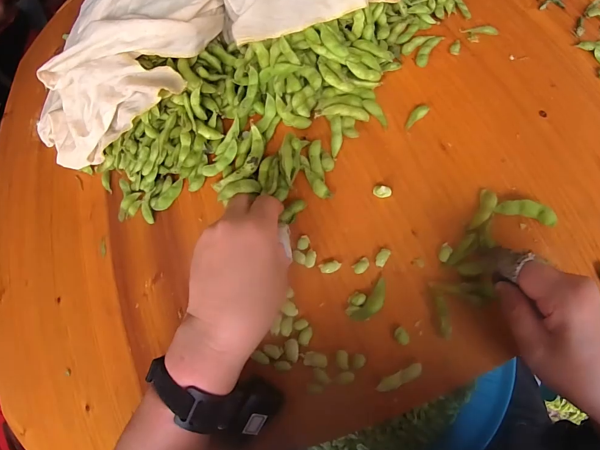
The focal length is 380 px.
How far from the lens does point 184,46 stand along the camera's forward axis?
1.131 feet

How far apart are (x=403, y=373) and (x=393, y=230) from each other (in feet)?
0.406

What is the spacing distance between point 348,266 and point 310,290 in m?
0.040

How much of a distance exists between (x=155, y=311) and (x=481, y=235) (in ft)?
1.058

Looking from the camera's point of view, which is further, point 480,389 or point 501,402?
point 480,389

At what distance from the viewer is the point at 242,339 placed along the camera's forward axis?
0.807 ft

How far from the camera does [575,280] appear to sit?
0.188 metres

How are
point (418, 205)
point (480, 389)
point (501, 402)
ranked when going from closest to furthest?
point (418, 205) → point (501, 402) → point (480, 389)

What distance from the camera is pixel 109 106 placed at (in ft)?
1.199

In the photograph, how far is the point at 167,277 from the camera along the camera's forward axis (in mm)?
369

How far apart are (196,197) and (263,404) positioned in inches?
8.54

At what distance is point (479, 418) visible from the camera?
1.272 ft

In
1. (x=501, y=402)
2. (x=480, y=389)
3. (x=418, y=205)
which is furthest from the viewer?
(x=480, y=389)

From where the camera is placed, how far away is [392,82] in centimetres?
36.8

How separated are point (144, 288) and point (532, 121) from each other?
436 mm

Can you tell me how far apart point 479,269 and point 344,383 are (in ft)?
0.479

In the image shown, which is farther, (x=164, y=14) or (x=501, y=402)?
(x=501, y=402)

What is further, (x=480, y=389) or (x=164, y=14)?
(x=480, y=389)

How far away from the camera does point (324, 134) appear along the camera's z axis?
36.8 cm

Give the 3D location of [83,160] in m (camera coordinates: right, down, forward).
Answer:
(-0.279, -0.073, 0.414)

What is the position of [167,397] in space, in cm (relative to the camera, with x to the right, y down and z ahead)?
(-10.1, 12.4, 24.1)

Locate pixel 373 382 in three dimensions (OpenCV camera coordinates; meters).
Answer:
(0.055, 0.130, 0.284)

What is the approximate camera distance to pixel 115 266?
0.393m
